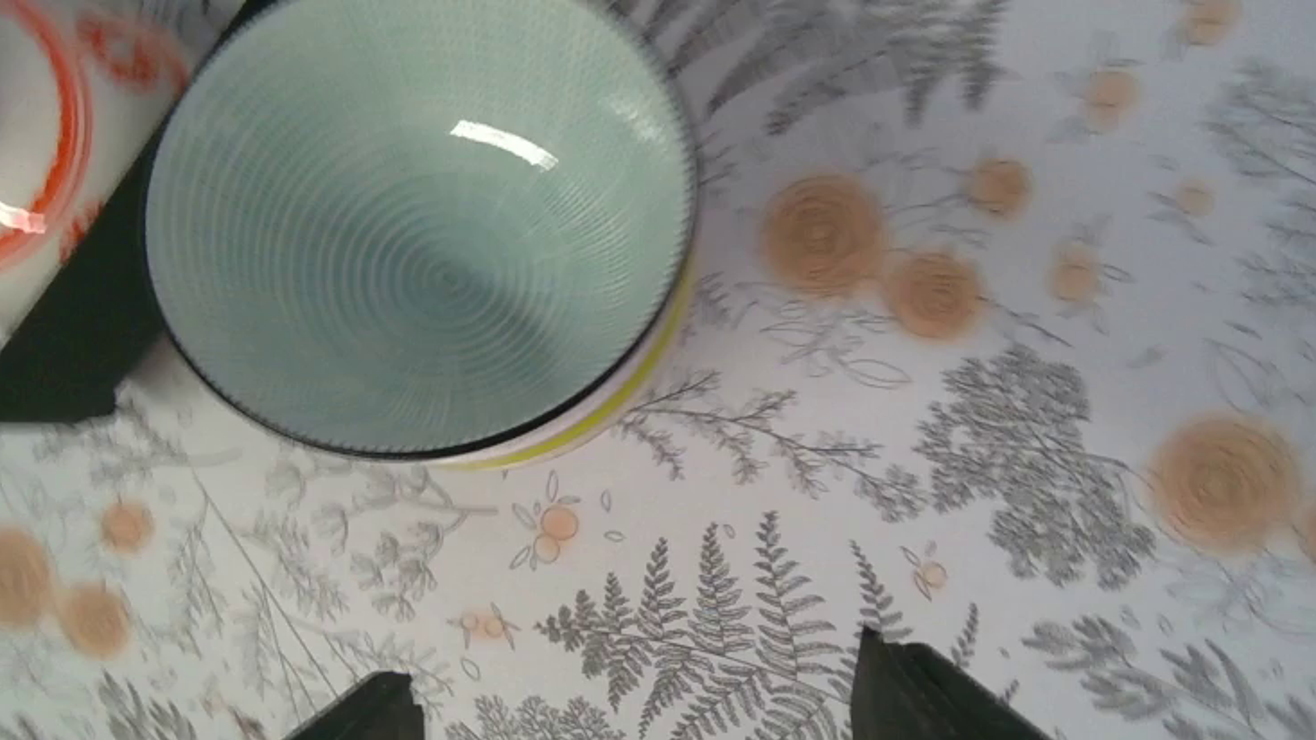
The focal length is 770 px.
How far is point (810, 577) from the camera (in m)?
0.256
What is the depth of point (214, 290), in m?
0.163
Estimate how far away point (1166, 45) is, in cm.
23.8
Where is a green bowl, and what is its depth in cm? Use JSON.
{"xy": [422, 198], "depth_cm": 19.9}
